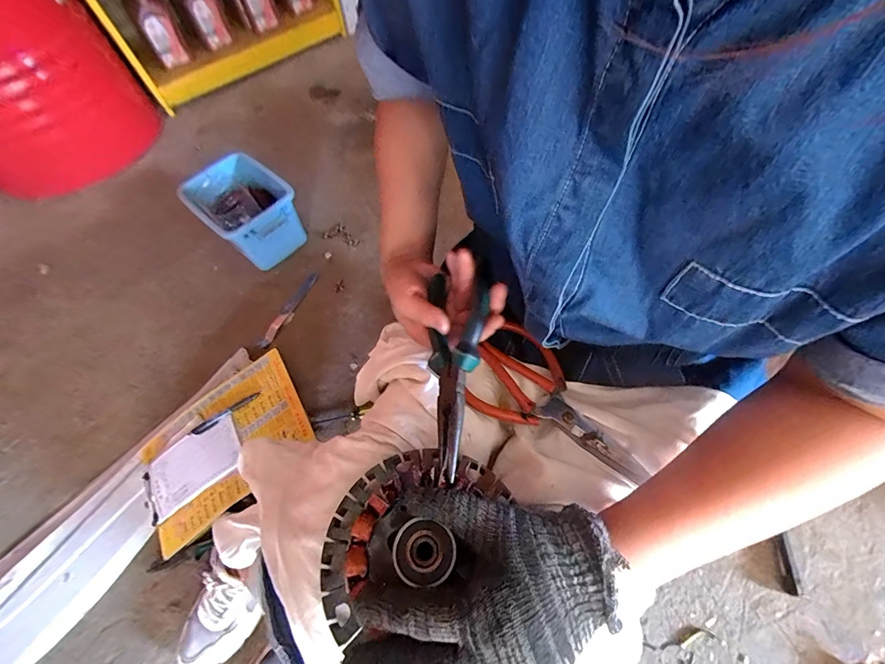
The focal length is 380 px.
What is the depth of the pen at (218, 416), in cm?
66.0
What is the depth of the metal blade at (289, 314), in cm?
90.5
